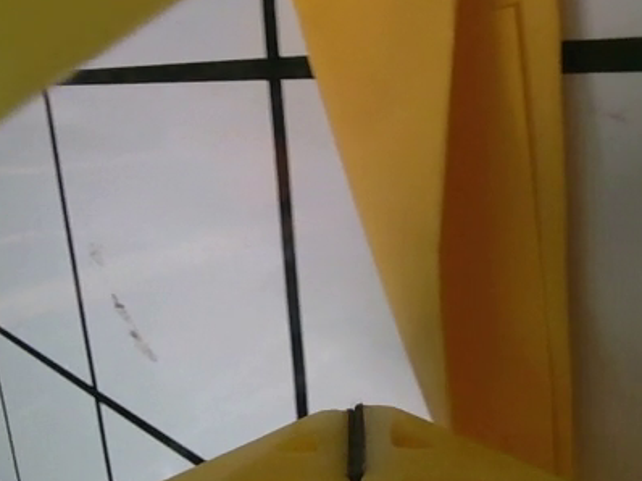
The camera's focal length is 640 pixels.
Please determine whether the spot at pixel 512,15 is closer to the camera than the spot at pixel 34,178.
Yes.
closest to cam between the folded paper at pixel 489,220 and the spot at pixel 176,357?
That would be the folded paper at pixel 489,220.
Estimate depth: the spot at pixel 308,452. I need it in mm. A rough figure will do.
I'd estimate 77 mm.
